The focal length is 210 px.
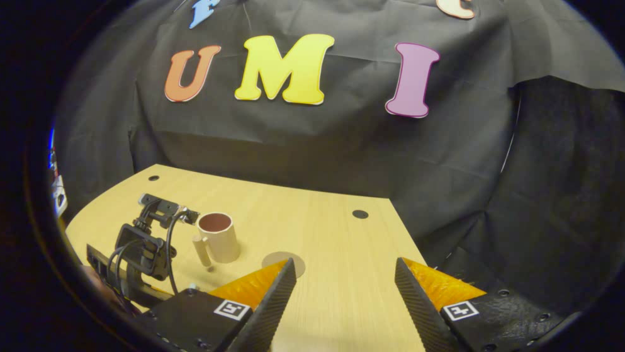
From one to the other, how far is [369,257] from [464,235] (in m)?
0.589

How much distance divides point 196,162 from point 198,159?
2.4cm

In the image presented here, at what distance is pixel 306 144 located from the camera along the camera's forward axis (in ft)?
2.389

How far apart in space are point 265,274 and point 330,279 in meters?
0.310

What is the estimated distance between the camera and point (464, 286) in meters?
0.073

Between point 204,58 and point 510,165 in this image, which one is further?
point 204,58

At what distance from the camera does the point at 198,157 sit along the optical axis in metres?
0.773

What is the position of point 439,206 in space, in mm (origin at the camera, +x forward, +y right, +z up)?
(698, 514, -146)

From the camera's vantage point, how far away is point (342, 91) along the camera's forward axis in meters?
0.630

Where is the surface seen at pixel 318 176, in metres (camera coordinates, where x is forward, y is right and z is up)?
(0.778, 0.021, 0.000)

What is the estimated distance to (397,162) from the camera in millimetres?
699

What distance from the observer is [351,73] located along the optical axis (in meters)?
0.597

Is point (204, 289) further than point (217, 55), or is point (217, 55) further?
point (217, 55)

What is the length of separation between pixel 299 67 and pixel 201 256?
2.275 feet

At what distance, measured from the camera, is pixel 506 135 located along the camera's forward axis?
1.623 ft

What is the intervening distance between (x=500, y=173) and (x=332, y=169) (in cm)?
69.8

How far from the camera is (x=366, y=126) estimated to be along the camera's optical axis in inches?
26.08

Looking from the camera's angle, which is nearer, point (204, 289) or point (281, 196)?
point (204, 289)

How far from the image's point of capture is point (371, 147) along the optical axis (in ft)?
2.278

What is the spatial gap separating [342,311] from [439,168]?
653mm

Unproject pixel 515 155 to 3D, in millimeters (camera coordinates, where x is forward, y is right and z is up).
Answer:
(465, 756, 86)
